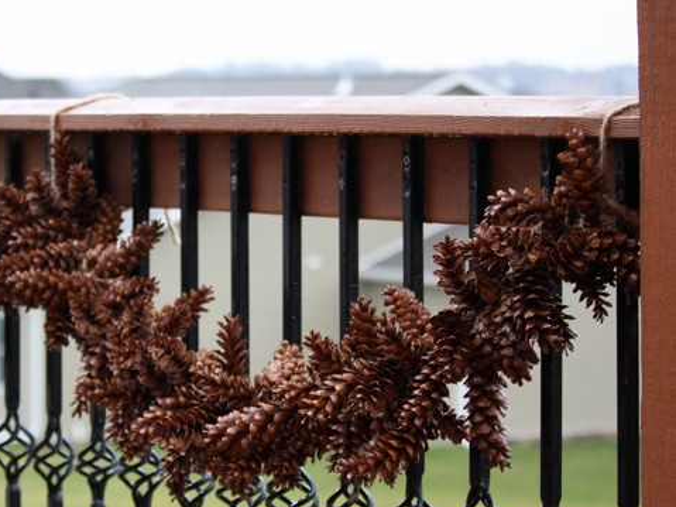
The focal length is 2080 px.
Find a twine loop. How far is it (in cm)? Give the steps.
Pixel: (603, 167)
Edge pixels: (610, 110), (618, 218)
Span in the image = sqrt((618 - 610)^2 + (218 - 110)^2) = 108 px
Actual span: about 16.2 cm
Depth = focal length * actual span / span in the image = 2080 * 16.2 / 108 = 312.0 cm
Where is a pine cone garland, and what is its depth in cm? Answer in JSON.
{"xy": [150, 352], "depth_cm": 343.5}
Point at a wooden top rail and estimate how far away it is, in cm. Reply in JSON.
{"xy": [213, 139], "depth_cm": 359.0}
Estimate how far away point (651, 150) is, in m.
3.065
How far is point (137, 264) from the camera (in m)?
3.597
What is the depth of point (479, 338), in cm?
316.8
